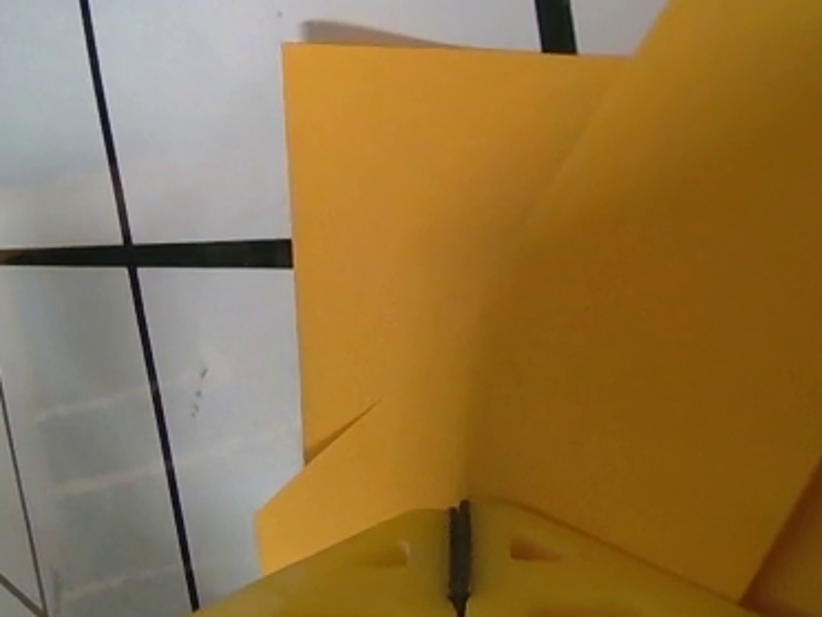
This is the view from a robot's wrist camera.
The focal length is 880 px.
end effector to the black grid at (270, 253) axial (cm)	4
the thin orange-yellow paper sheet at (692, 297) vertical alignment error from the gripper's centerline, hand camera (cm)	up 4
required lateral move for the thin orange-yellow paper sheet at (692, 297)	right
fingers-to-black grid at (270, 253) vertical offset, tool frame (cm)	up 2
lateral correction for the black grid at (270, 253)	left
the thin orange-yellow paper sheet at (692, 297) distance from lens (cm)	7
